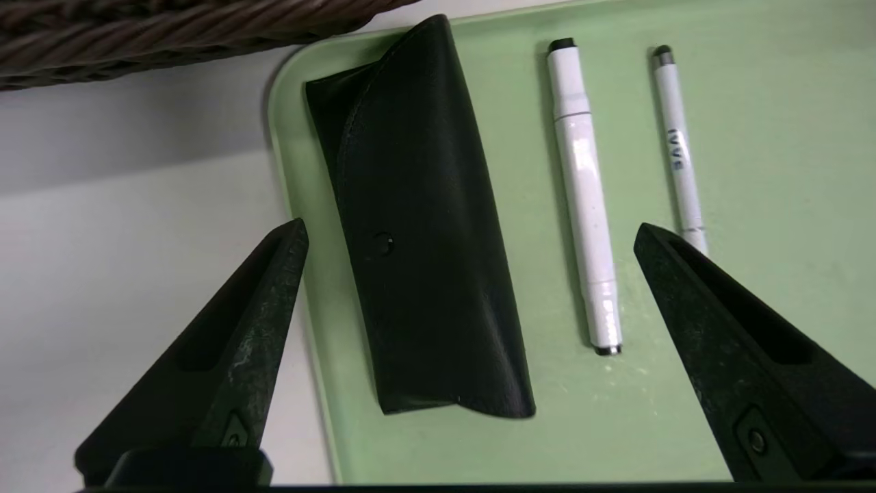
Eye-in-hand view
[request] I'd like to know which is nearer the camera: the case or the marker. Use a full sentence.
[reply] In the depth comparison of the case and the marker, the closer one is the case.
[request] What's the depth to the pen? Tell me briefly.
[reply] The depth of the pen is 0.22 meters.
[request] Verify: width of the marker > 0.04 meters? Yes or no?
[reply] no
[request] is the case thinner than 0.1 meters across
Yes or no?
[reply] yes
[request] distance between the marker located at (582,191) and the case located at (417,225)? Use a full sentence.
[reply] distance from the marker to the case is roughly 0.08 meters
